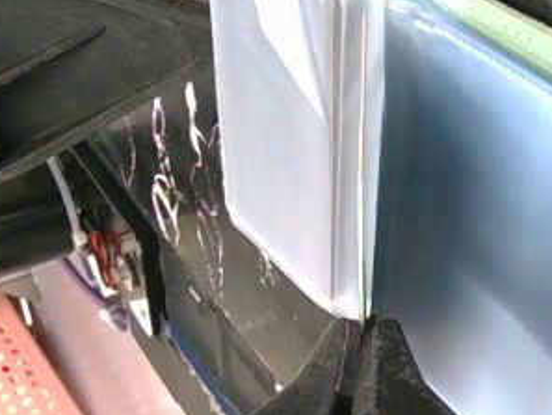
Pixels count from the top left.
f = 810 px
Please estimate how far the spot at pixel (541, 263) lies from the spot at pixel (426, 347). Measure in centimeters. 5.3 cm
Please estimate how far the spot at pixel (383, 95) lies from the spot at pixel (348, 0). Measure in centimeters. 2.1 cm
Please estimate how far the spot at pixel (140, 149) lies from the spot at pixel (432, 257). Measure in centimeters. 22.0 cm
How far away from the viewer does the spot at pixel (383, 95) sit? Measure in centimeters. 16.9 cm
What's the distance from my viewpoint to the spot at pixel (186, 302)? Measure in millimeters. 394 mm
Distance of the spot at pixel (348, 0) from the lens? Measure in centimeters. 16.2 cm
